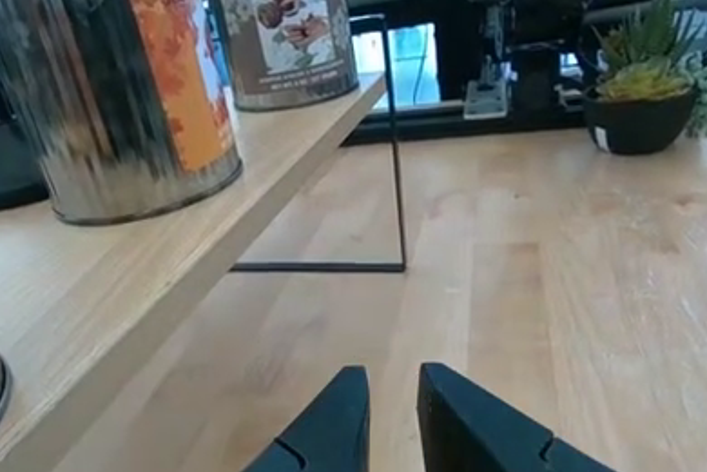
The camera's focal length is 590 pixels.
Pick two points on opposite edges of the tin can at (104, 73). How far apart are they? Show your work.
Physical size: about 6.8 cm
Edge pixels: (9, 95), (213, 48)
Apparent size = sqrt((213 - 9)^2 + (95 - 48)^2) = 209 px
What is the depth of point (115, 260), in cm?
18.0
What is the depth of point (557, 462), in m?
0.067
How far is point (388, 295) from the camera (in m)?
0.416
